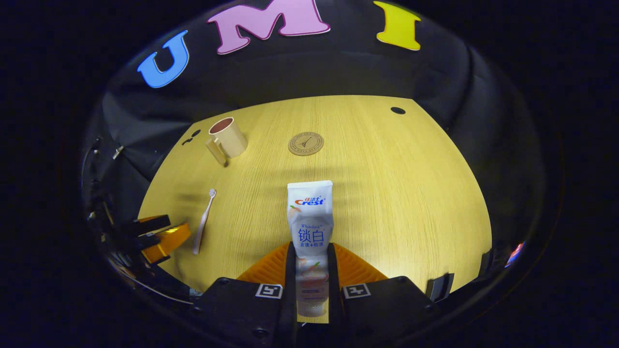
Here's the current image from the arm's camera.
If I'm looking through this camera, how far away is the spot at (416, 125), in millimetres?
389mm.
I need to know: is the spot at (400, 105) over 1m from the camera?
No
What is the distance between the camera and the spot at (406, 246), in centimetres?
Estimated at 21.0cm.
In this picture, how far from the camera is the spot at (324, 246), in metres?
Estimated at 0.123m.
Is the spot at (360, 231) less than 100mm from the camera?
No
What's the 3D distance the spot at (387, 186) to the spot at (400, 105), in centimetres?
I get 43.5cm.
